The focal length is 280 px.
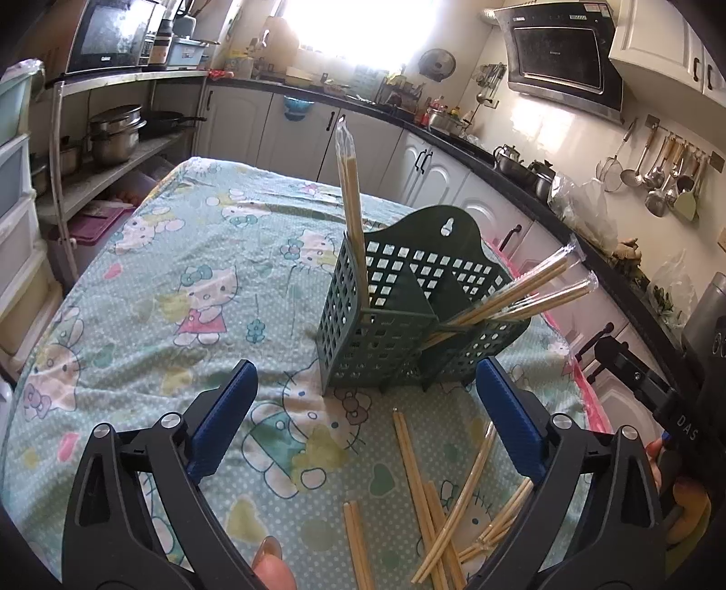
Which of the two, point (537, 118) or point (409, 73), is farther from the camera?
point (409, 73)

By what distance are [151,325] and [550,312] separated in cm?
76.1

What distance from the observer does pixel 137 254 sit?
0.857ft

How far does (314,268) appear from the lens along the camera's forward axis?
36.2cm

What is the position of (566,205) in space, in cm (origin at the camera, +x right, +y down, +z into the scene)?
(51.8, -21.5, 55.1)

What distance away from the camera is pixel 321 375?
0.250m

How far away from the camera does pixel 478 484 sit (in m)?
0.201

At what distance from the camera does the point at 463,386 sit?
0.293 metres

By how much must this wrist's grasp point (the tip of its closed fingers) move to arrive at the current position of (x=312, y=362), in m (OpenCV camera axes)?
(-0.047, 0.034, 0.126)

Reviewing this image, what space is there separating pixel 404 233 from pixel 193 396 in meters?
0.220

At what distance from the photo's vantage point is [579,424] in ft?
0.950

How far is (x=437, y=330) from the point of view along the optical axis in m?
0.208

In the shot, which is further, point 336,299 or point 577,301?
point 577,301

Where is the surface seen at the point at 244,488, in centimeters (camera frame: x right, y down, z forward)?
(-8.2, 13.9, 14.7)

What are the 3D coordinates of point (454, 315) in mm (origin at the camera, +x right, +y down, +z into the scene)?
(82, 22, 241)

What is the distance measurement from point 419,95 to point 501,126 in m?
0.714

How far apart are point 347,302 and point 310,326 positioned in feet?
0.355

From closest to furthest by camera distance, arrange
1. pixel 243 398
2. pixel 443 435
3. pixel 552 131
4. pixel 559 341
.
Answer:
pixel 243 398 < pixel 443 435 < pixel 559 341 < pixel 552 131

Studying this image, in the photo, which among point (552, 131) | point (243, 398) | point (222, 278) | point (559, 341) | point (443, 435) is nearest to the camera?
point (243, 398)

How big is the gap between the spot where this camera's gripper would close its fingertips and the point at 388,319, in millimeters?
60

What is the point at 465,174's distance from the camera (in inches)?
38.43

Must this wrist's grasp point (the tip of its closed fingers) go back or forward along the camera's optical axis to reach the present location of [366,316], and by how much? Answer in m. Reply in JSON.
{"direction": "forward", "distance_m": 0.048}

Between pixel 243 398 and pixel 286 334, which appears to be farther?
pixel 286 334

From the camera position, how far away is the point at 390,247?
24.4cm

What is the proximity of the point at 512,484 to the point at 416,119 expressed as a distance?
2.190 meters

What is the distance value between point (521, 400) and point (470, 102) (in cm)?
238.5

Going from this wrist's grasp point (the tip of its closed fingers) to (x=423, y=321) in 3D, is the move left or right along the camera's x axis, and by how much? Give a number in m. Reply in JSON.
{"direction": "right", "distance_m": 0.044}
